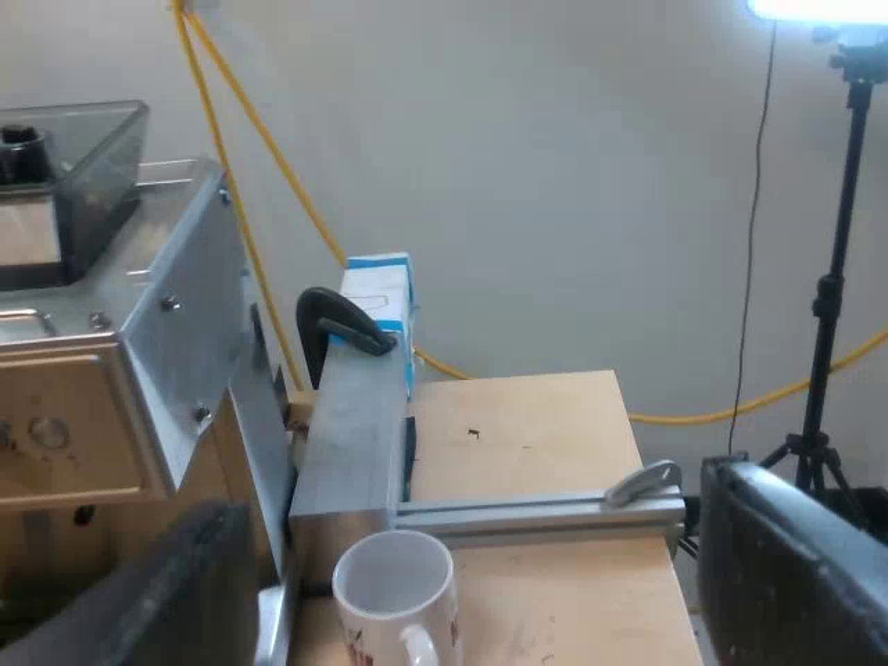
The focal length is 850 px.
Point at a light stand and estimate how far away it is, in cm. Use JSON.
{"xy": [833, 276], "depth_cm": 108.6}
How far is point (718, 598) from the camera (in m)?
0.105
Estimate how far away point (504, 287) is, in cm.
130.0
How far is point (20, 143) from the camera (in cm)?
46.3
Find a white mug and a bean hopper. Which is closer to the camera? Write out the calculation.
White mug: at (400, 588), depth: about 60.8 cm
Bean hopper: at (77, 167), depth: about 44.1 cm
Compare the depths: 44.1 < 60.8
Closer: bean hopper
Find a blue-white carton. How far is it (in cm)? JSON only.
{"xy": [376, 299], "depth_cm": 92.3}
